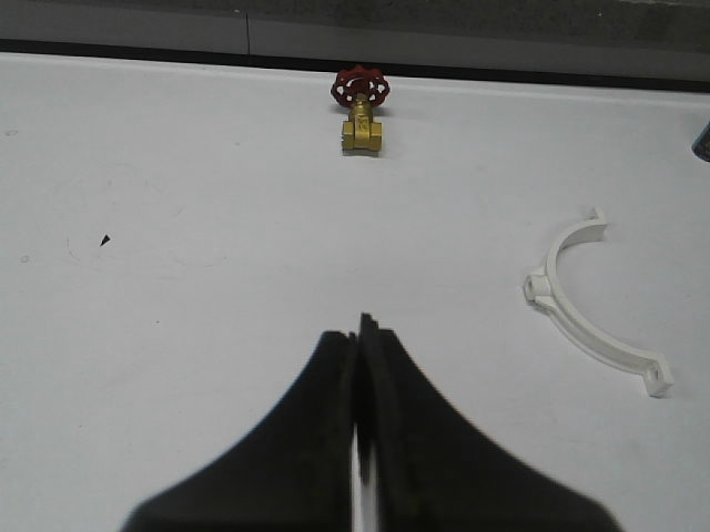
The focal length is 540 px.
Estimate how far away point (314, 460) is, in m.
0.069
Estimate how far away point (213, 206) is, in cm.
42.1
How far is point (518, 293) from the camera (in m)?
0.393
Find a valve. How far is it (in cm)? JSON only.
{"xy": [361, 89], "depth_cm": 49.1}
